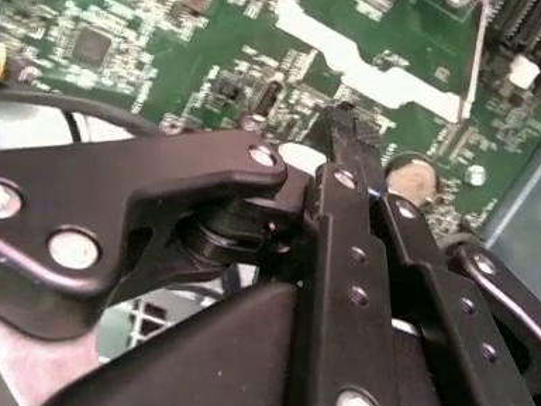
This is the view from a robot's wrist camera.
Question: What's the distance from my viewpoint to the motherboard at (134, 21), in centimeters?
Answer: 18.1 centimeters

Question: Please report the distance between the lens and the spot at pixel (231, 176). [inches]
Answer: 4.2 inches

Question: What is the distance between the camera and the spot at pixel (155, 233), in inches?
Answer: 4.0 inches

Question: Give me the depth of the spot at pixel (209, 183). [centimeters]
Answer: 10.3 centimeters

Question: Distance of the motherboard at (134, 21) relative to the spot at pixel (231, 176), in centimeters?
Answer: 9.9 centimeters

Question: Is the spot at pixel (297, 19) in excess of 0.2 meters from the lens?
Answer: nope

